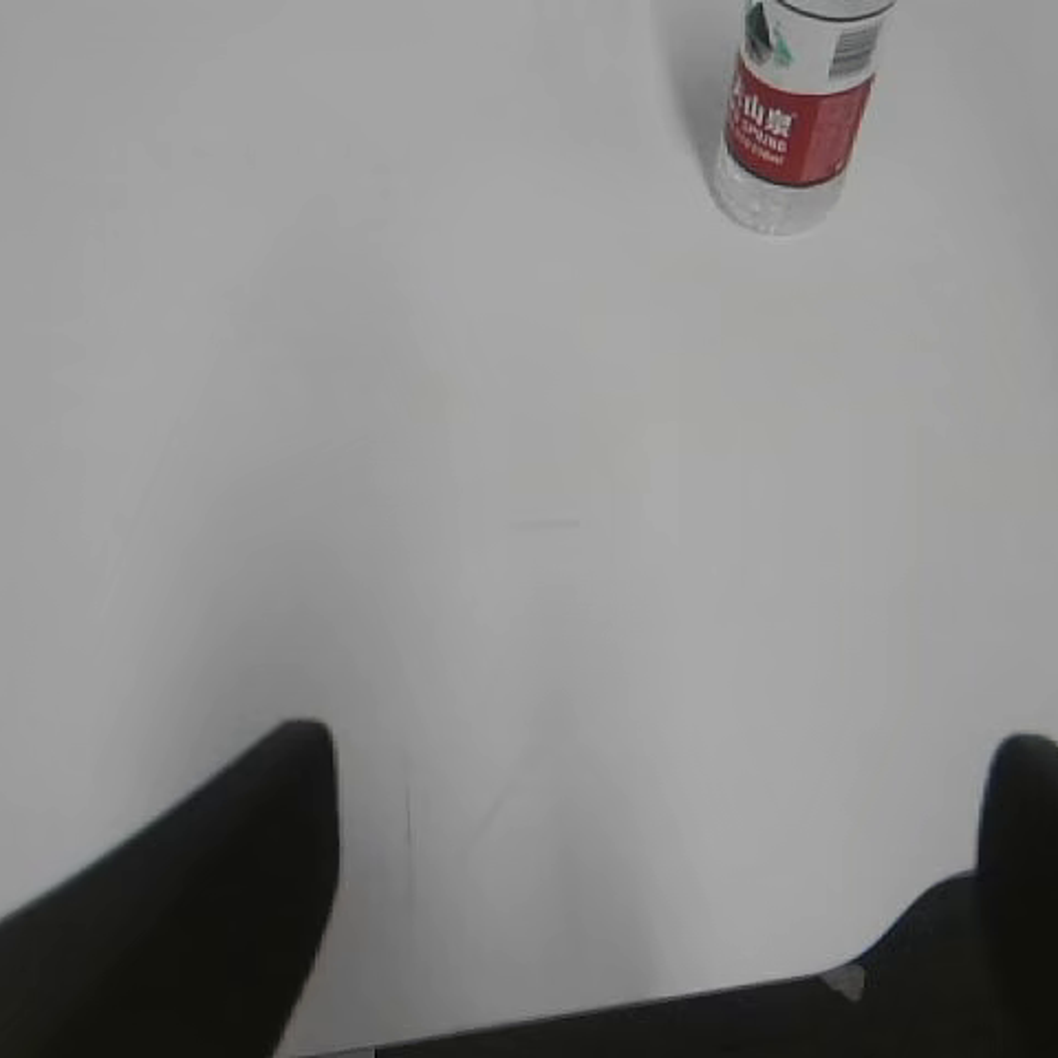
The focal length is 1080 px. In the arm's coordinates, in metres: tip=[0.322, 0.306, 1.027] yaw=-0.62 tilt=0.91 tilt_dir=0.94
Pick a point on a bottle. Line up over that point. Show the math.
Bottle: pixel (805, 76)
Spot straight below the gripper: (639, 1016)
Error right in the picture ≈ 0.061 m
Error up in the picture ≈ 0.337 m
Picture right, in the arm's axes = (cos(yaw), sin(yaw)) = (cos(-0.62), sin(-0.62)) = (0.814, -0.581)
Picture up, in the arm's axes = (-sin(yaw), cos(yaw)) = (0.581, 0.814)
Move = error right × picture right + error up × picture up = 0.061 × (0.814, -0.581) + 0.337 × (0.581, 0.814) = (0.245, 0.239) m
Goal = tip + move = (0.322, 0.306) + (0.245, 0.239) = (0.567, 0.545) m
Length of the move = √(0.245² + 0.239²) = 0.342 m
Already lined up (within 0.02 m)? 0.342 ≥ 0.02, so no
